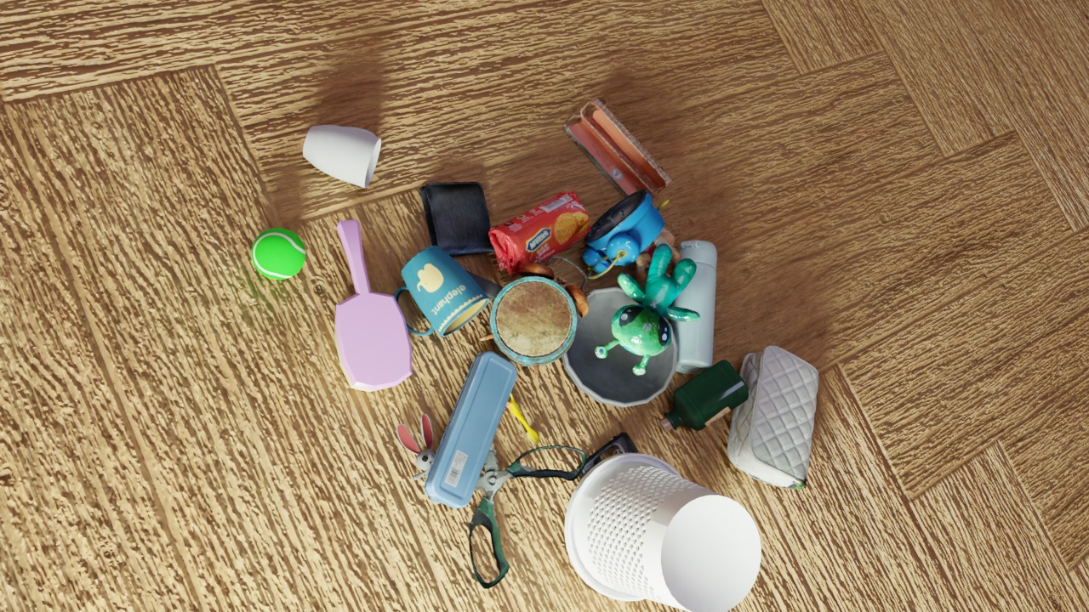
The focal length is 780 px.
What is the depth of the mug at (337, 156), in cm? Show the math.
Endpoints: (304, 138), (377, 164)
Real span ≈ 10.5 cm
Span in pixels = sqrt((377 - 304)^2 + (164 - 138)^2) = 77 px
Depth = focal length * real span / span in pixels = 780 * 10.5 / 77 = 106.4 cm
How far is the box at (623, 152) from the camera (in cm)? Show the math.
Endpoints: (580, 109), (657, 194)
Real span ≈ 18.1 cm
Span in pixels = sqrt((657 - 580)^2 + (194 - 109)^2) = 115 px
Depth = focal length * real span / span in pixels = 780 * 18.1 / 115 = 122.8 cm
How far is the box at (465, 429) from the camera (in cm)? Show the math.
Endpoints: (501, 356), (442, 504)
Real span ≈ 20.7 cm
Span in pixels = sqrt((501 - 442)^2 + (504 - 356)^2) = 159 px
Depth = focal length * real span / span in pixels = 780 * 20.7 / 159 = 101.5 cm
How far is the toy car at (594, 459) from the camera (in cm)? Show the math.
Endpoints: (579, 474), (637, 449)
Real span ≈ 8.7 cm
Span in pixels = sqrt((637 - 579)^2 + (474 - 449)^2) = 63 px
Depth = focal length * real span / span in pixels = 780 * 8.7 / 63 = 107.7 cm
